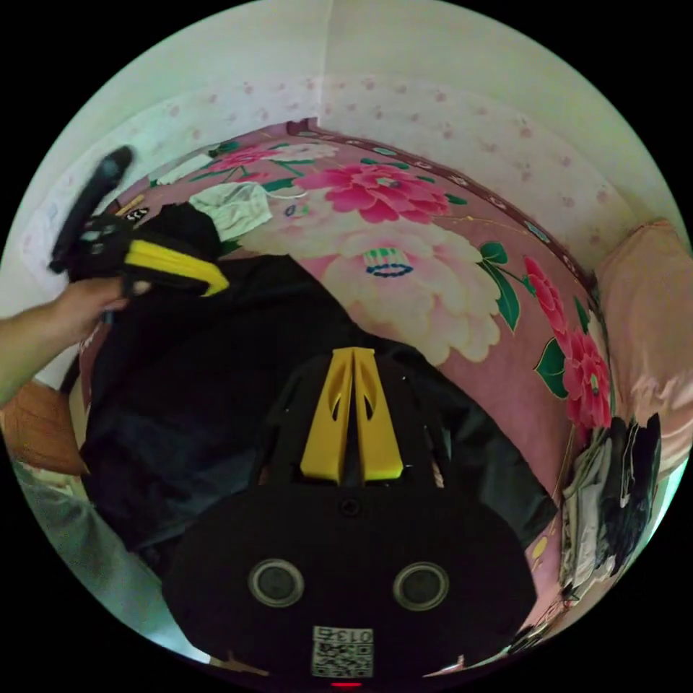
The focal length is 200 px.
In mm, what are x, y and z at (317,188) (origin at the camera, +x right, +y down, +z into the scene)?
(-98, -548, 540)

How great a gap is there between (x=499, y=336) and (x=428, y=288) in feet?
0.60

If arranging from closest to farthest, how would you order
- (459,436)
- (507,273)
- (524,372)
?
(459,436) → (524,372) → (507,273)

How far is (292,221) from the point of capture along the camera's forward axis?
440 millimetres

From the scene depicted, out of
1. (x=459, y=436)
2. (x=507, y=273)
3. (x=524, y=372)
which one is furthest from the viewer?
(x=507, y=273)

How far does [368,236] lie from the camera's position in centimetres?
43.4

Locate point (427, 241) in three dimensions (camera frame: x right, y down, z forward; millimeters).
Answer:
(210, -289, 453)

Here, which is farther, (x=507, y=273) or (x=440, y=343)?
(x=507, y=273)

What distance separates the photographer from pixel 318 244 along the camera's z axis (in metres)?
0.41

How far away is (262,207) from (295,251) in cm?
22.0

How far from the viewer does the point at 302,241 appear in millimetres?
406

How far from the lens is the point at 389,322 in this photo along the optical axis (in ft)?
1.09

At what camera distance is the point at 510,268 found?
1.530ft

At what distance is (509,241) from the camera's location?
557 millimetres

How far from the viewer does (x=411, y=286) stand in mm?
374

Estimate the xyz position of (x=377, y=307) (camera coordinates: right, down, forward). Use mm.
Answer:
(53, -79, 344)

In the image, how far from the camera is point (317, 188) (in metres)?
0.54

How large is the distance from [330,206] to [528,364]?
2.094 ft

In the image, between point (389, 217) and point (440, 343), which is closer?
point (440, 343)

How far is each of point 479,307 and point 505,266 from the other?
27.7cm

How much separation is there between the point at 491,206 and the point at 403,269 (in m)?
0.88

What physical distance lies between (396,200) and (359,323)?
53.1 centimetres

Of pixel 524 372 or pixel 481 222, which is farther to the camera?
pixel 481 222
